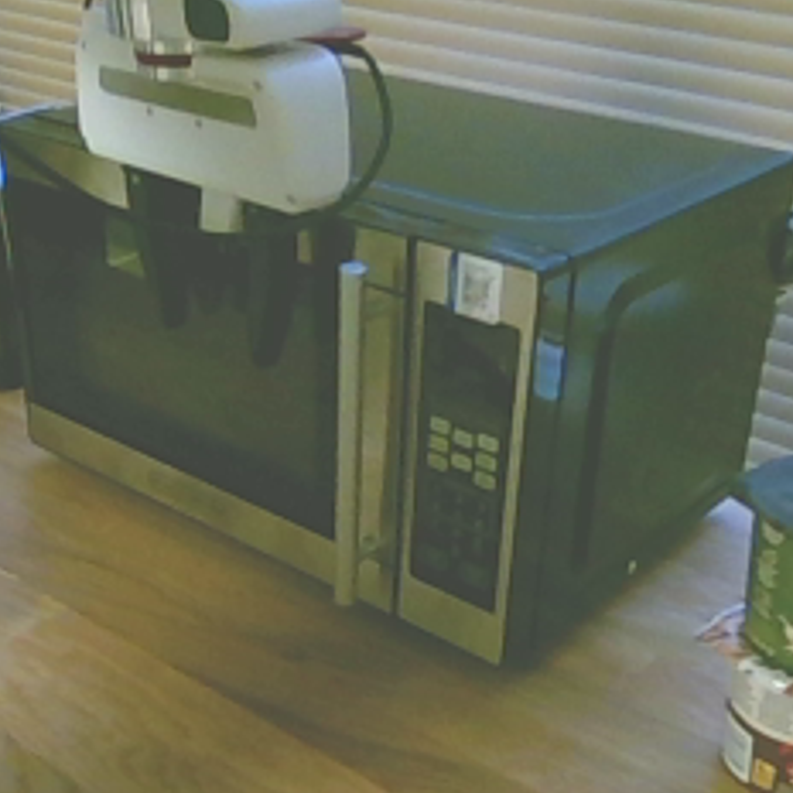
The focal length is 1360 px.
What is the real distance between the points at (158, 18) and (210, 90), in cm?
4.5
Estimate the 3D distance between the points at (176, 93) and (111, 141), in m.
0.075
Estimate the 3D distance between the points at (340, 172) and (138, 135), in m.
0.141
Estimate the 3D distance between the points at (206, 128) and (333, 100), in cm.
7.7
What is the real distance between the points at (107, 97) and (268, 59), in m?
0.156
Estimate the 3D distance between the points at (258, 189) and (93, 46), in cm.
14.9
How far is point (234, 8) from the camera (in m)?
0.618
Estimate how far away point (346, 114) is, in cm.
65.4
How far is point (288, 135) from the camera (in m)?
0.637
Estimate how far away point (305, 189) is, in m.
0.652
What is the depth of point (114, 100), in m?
0.750
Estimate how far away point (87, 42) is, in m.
0.749
